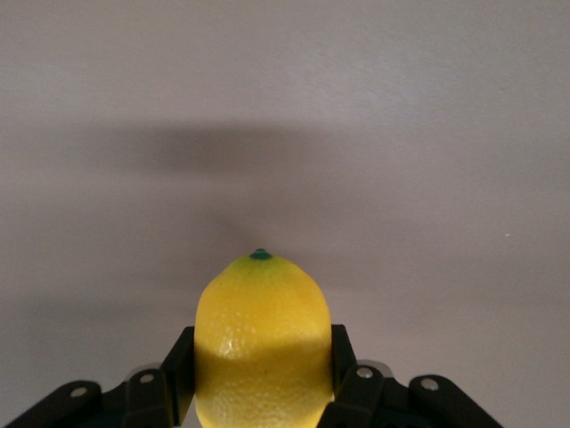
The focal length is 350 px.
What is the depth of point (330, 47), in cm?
21.2
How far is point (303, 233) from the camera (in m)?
0.244
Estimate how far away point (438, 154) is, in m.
0.228
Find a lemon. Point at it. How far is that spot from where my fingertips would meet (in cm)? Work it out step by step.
Where the fingertips would meet: pixel (264, 341), depth ~ 16.4 cm
Lemon: pixel (262, 327), depth ~ 12.4 cm
Forward = object depth - fingertip depth = 12.4 - 16.4 = -4.0 cm
Right of the fingertips ~ 0.2 cm
Down from the fingertips ~ -1.9 cm
Straight-line distance = sqrt(forward**2 + right**2 + down**2) = sqrt((-4.0)**2 + 0.2**2 + (-1.9)**2) = 4.4 cm
